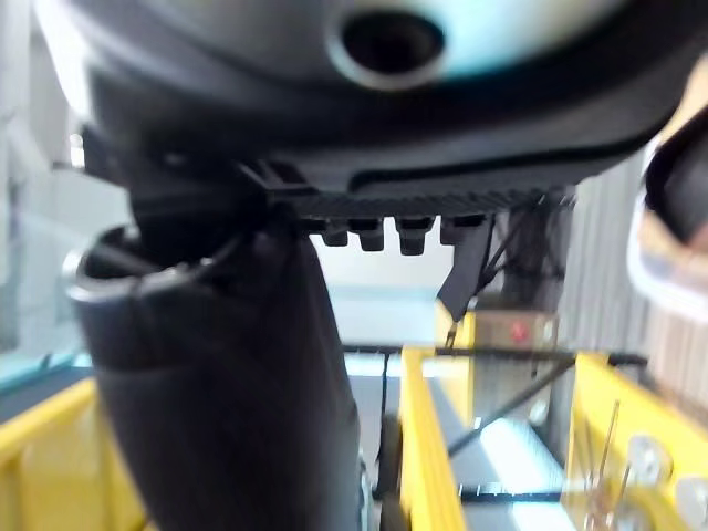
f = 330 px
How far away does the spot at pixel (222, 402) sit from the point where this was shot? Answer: around 52 millimetres
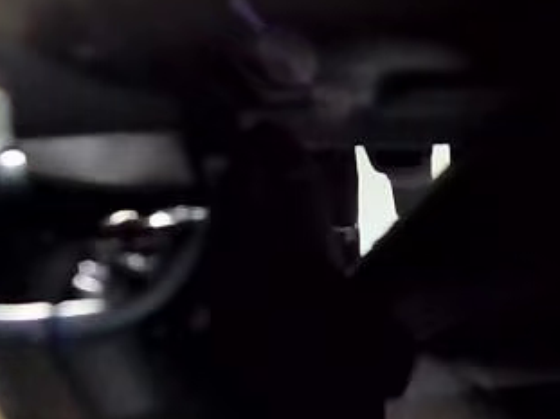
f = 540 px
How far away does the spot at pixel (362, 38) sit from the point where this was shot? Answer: around 55 millimetres
